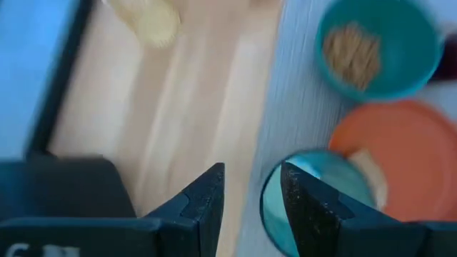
fingertips to the bowl near column 394, row 20 (inches): 13
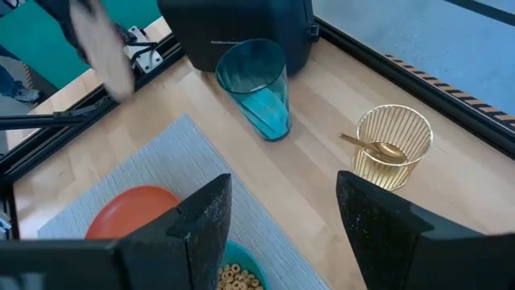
fingertips to the bowl near column 236, row 254 (inches): 10
